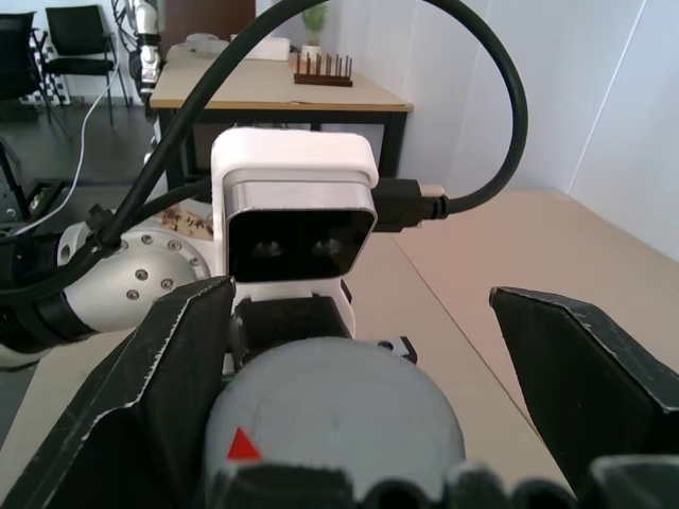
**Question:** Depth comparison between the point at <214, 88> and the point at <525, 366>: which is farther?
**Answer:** The point at <214, 88>.

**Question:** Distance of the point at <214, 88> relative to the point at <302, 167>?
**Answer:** 3.6 centimetres.

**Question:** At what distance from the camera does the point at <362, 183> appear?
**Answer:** 12.6 centimetres.

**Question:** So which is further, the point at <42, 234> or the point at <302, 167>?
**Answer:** The point at <42, 234>.

